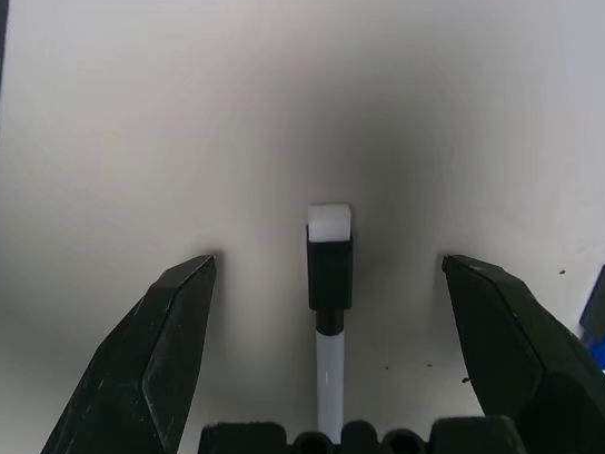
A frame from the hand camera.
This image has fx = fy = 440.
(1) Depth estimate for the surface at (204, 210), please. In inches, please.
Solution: ~5.3 in
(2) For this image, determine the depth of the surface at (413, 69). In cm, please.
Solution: ~11.8 cm
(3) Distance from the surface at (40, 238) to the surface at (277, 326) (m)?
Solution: ~0.085 m
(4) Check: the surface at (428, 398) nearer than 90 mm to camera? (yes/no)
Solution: No
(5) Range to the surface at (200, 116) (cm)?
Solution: ~12.2 cm
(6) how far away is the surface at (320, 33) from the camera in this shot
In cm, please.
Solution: ~11.3 cm
